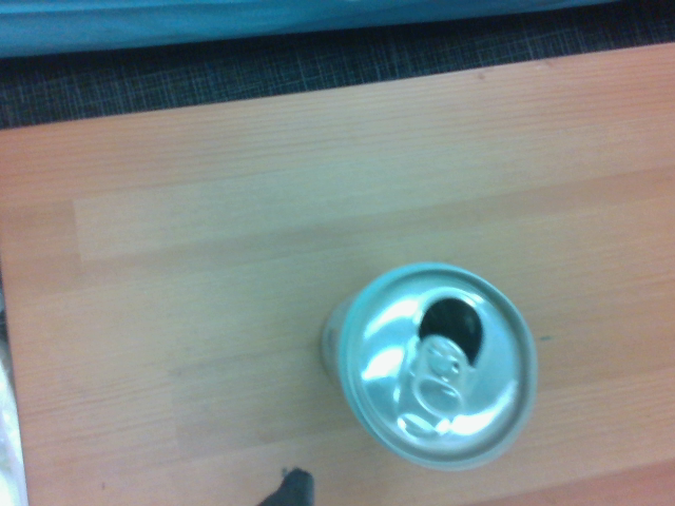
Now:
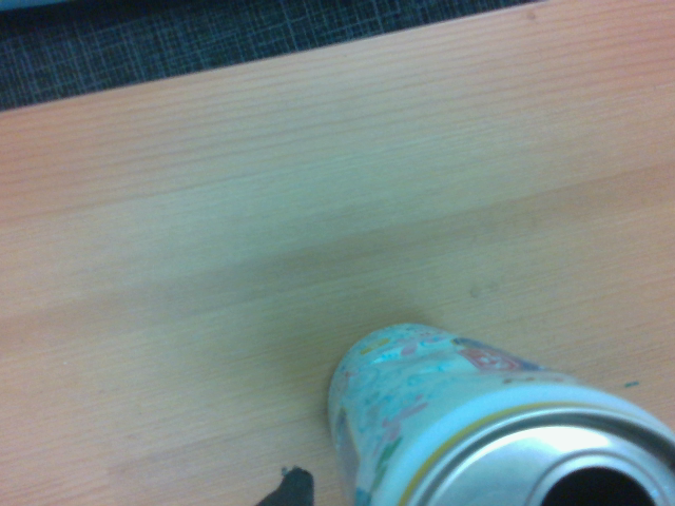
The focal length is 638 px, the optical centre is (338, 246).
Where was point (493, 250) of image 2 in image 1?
[448, 234]
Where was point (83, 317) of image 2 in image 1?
[161, 262]
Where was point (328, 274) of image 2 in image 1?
[332, 244]
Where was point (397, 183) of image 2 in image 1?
[383, 184]
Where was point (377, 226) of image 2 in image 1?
[368, 213]
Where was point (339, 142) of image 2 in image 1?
[344, 154]
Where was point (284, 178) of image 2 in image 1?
[305, 176]
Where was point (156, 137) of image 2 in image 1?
[219, 143]
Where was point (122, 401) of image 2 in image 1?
[183, 323]
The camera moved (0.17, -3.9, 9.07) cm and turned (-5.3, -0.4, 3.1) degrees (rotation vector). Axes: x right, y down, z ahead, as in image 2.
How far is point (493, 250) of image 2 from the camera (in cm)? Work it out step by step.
In image 1: (448, 234)
Lens distortion: small
With the camera's turn undone = (448, 234) rotated by (5.3, 0.4, -3.1) degrees = (451, 169)
Disparity in y = 169 - 250 = -81 px
Pixels from centre = 169 - 246 = -77 px
Depth = (focal length * move down - pixels from centre * move ahead) / disparity = (638 * (-3.9) - (-77) * 9.07) / (-81) = (-2488.2 - (-698.39)) / (-81) = -1789.81 / (-81) = 22.1 cm
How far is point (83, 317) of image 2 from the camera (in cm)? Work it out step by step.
In image 1: (161, 262)
Lens distortion: small
With the camera's turn undone = (161, 262) rotated by (5.3, 0.4, -3.1) degrees = (165, 212)
Disparity in y = 212 - 317 = -105 px
Pixels from centre = 212 - 246 = -34 px
Depth = (focal length * move down - pixels from centre * move ahead) / disparity = (638 * (-3.9) - (-34) * 9.07) / (-105) = (-2488.2 - (-308.38)) / (-105) = -2179.82 / (-105) = 20.8 cm
